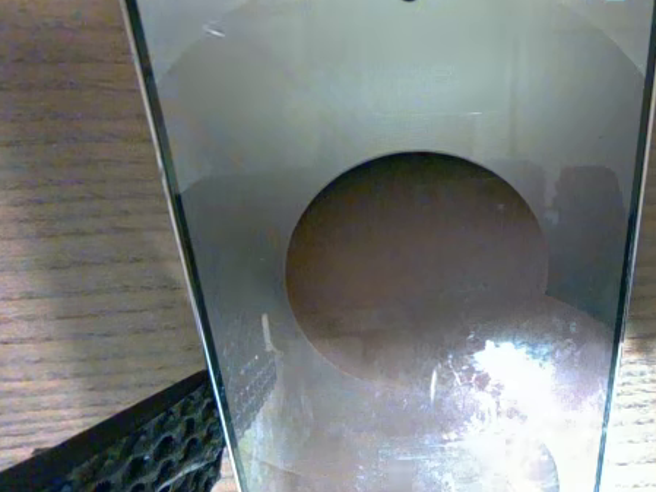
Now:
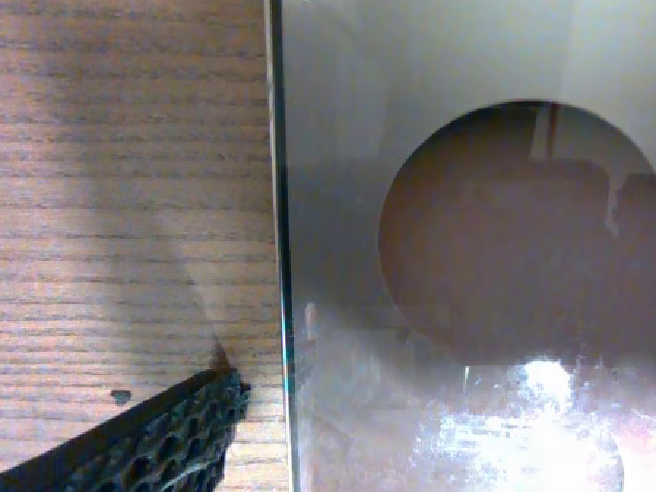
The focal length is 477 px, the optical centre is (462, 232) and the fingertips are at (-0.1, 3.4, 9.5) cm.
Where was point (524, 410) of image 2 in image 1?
[452, 424]
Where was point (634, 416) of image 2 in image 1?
[554, 415]
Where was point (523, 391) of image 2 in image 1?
[448, 407]
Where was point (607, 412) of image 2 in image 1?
[528, 415]
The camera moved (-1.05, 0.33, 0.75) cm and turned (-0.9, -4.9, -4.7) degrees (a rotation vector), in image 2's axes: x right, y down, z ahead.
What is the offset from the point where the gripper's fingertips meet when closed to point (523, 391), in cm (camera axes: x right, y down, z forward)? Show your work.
Same point in image 1: (448, 407)
Lens distortion: small
Without the rotation = (448, 407) rotated by (0.9, 4.9, 4.7) degrees = (475, 398)
Disparity in x = 475 - 523 = -48 px
Pixels from centre = 475 - 462 = 13 px
Depth = (focal length * move right - pixels from centre * move ahead) / disparity = (477 * (-1.05) - 13 * 0.75) / (-48) = (-500.85 - 9.75) / (-48) = -510.6 / (-48) = 10.6 cm
Right of the camera = (x - centre x) * depth / focal length = (523 - 462) * 10.6 / 477 = 1.4 cm
Down from the camera = (y - centre y) * depth / focal length = (391 - 232) * 10.6 / 477 = 3.5 cm
Offset = (right, down, depth) - fingertips = (1.4, 3.5, 10.6) - (-0.1, 3.4, 9.5) = (1.5, 0.1, 1.1) cm
If I closed now, would that point be between the fingertips? maybe
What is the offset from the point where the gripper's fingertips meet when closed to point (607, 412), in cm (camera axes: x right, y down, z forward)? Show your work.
Same point in image 1: (528, 415)
Lens distortion: small
Without the rotation = (528, 415) rotated by (0.9, 4.9, 4.7) degrees = (554, 415)
Disparity in x = 554 - 607 = -53 px
Pixels from centre = 554 - 462 = 92 px
Depth = (focal length * move right - pixels from centre * move ahead) / disparity = (477 * (-1.05) - 92 * 0.75) / (-53) = (-500.85 - 69) / (-53) = -569.85 / (-53) = 10.8 cm
Right of the camera = (x - centre x) * depth / focal length = (607 - 462) * 10.8 / 477 = 3.3 cm
Down from the camera = (y - centre y) * depth / focal length = (412 - 232) * 10.8 / 477 = 4.1 cm
Offset = (right, down, depth) - fingertips = (3.3, 4.1, 10.8) - (-0.1, 3.4, 9.5) = (3.4, 0.7, 1.3) cm
If I closed now, would that point be between the fingertips? maybe
